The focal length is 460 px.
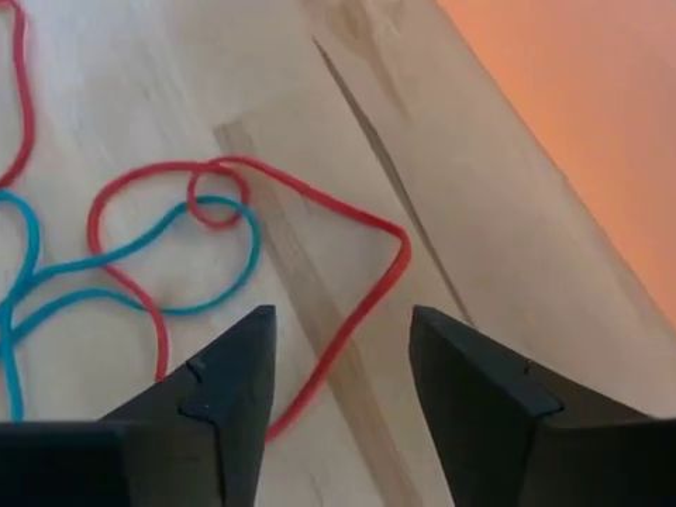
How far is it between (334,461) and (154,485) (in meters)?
0.101

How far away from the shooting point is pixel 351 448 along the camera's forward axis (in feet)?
0.426

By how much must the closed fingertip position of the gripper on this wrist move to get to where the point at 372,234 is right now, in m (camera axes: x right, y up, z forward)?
(0.007, 0.024, 0.031)

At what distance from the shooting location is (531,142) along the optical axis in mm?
143

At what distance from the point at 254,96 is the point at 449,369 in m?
0.108

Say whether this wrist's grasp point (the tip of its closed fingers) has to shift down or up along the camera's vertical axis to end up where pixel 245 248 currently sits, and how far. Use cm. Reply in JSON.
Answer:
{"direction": "up", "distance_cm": 2.0}

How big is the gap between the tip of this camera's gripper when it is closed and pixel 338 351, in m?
0.027

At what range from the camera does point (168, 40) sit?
155mm

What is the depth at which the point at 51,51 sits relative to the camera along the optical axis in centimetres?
15.6

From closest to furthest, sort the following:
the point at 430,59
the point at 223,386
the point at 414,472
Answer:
the point at 223,386, the point at 414,472, the point at 430,59

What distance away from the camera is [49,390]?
13.5 cm

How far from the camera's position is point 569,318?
0.134 metres

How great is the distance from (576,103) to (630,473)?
12.5cm

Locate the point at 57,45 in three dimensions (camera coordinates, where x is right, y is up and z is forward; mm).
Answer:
(-100, 74, 156)

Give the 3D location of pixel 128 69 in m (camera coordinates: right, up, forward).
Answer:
(-0.072, 0.064, 0.154)

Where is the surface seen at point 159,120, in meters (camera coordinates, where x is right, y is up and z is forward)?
(-0.060, 0.044, 0.150)

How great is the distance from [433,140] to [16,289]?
14.0 centimetres

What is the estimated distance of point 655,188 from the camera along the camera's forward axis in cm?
13.9

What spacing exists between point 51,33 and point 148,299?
10.5 centimetres

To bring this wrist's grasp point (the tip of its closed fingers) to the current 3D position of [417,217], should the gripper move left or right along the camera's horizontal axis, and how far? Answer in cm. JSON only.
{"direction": "right", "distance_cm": 2.0}

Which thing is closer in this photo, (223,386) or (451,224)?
(223,386)

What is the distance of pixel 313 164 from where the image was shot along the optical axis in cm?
14.5

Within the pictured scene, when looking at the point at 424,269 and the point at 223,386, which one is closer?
the point at 223,386

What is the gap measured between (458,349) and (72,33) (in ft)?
0.550

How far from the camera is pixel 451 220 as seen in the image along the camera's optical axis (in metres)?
0.140

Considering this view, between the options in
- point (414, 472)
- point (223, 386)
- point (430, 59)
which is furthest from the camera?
point (430, 59)
